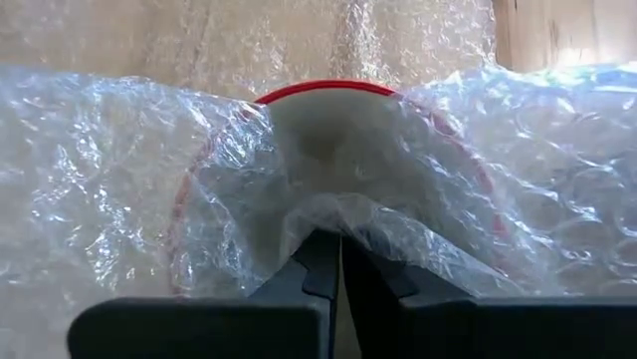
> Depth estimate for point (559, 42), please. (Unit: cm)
18.8cm
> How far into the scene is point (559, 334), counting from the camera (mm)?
35mm
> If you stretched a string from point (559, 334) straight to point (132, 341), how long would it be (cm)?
4.6cm
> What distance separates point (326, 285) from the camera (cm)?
6.2cm
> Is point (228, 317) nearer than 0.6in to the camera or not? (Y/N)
N
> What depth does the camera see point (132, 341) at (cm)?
3.4cm
